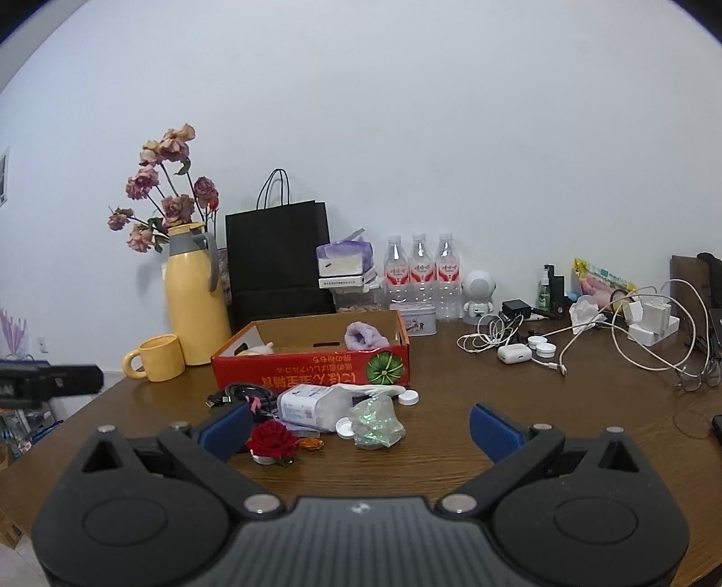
[INFO] depth to the yellow mug at (158, 358): 58 cm
[INFO] depth to the open red cardboard box at (312, 368): 51 cm
[INFO] depth to the black paper bag at (277, 262): 75 cm
[INFO] depth to the yellow thermos jug at (192, 294): 63 cm
[INFO] depth to the crumpled iridescent wrapper at (374, 420): 35 cm
[INFO] depth to the brown table at (500, 395): 45 cm
